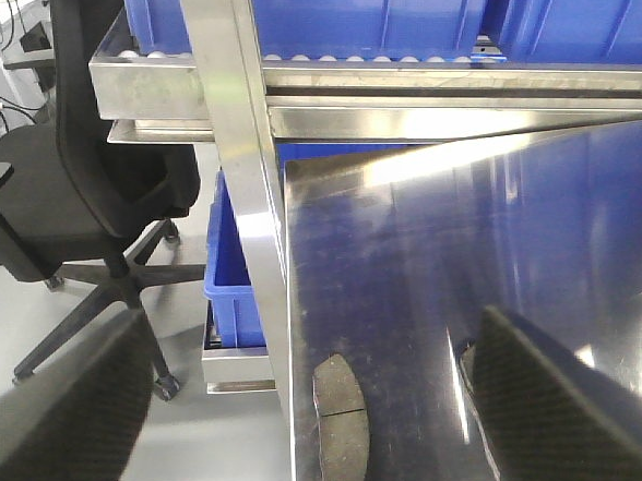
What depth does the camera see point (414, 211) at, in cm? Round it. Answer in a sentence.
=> The range from the camera to point (414, 211) is 55 cm.
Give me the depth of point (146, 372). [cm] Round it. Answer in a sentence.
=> The distance between the lens and point (146, 372) is 10 cm.
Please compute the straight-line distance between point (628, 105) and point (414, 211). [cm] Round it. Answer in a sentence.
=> Going straight from point (628, 105) to point (414, 211) covers 32 cm.
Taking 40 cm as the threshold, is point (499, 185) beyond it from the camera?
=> yes
